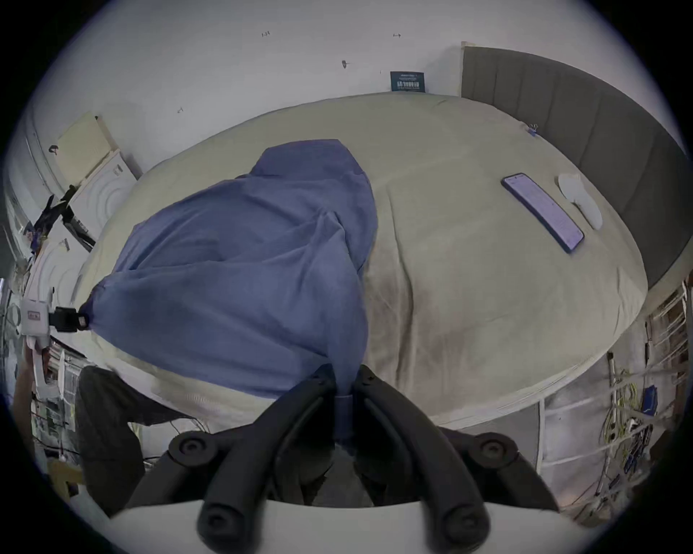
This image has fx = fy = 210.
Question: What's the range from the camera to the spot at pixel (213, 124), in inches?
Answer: 31.5 inches or so.

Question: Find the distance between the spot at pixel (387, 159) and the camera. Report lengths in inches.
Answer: Around 11.9 inches.

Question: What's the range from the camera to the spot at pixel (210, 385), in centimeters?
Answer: It's about 16.1 centimeters away.

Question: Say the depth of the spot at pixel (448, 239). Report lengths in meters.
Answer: Roughly 0.208 meters.

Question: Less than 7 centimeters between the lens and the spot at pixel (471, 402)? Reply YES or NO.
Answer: NO.

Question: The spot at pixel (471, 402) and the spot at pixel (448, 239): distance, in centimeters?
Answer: 16.6 centimeters

